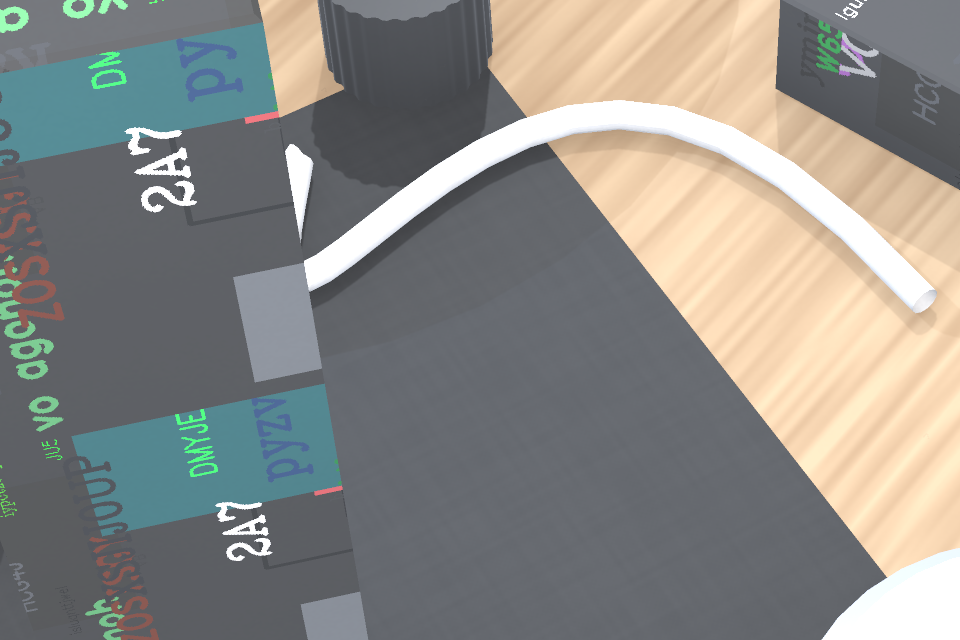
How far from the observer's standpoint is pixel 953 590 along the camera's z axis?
0.436 m

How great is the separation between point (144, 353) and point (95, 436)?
0.017 m

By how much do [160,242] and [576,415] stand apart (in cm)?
20.5

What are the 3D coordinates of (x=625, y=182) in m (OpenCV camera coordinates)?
(0.030, -0.028, 0.540)

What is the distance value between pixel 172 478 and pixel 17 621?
148 mm

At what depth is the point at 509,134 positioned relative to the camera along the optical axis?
54.2 centimetres

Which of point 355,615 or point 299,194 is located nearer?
point 355,615

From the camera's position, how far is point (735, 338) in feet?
1.687

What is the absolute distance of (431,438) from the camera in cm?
50.3

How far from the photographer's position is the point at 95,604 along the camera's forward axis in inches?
14.39

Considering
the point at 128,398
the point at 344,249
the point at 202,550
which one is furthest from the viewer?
the point at 344,249

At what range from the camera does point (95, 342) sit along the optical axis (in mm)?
321

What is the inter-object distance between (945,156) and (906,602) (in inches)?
4.96

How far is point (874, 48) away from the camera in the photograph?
52.2cm

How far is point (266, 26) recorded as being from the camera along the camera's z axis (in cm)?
57.3

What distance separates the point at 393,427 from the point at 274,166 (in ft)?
0.676

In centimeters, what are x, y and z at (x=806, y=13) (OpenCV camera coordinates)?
(6.6, -6.2, 52.9)

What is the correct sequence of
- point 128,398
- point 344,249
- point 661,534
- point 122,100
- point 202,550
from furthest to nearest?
point 344,249
point 661,534
point 202,550
point 128,398
point 122,100

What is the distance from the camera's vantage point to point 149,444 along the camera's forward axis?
340 mm

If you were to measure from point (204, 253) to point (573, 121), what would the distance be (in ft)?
0.788

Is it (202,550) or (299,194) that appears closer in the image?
(202,550)

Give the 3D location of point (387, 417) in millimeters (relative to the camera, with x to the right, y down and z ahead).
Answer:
(-18, 19, 507)

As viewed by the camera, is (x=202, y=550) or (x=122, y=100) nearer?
(x=122, y=100)
